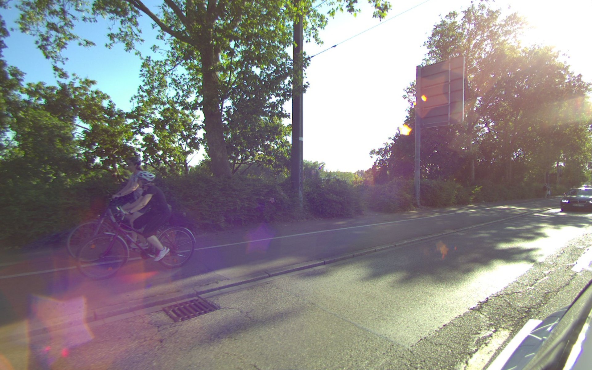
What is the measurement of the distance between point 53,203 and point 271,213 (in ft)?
18.6

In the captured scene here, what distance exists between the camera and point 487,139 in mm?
29607

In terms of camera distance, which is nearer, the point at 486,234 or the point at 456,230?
the point at 486,234

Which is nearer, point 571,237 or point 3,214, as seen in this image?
point 3,214

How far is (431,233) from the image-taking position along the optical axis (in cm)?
881

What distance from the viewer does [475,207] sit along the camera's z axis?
55.3 feet

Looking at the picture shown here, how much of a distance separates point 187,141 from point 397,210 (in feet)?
40.1

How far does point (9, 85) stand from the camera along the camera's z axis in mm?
8286

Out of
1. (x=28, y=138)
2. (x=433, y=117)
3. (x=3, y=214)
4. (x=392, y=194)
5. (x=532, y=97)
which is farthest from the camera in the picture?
(x=532, y=97)

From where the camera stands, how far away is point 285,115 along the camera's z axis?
977 cm

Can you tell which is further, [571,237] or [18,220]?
[571,237]

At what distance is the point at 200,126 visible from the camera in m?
10.6

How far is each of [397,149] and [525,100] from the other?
1053 centimetres

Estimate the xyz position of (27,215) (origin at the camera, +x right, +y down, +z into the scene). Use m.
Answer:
(-5.36, 0.67, 6.21)

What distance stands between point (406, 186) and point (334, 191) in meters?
6.39

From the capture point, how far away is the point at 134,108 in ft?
53.1

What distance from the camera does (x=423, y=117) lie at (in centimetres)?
1767

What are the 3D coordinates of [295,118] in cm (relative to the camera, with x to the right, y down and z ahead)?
(13, -224, 1130)

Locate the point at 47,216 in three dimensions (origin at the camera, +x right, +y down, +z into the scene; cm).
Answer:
(-507, 71, 636)

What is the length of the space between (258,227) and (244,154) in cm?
734

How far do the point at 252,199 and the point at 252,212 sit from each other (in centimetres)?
40

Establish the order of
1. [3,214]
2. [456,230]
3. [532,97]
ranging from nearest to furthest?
[3,214], [456,230], [532,97]

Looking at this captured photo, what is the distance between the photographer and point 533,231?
947 cm
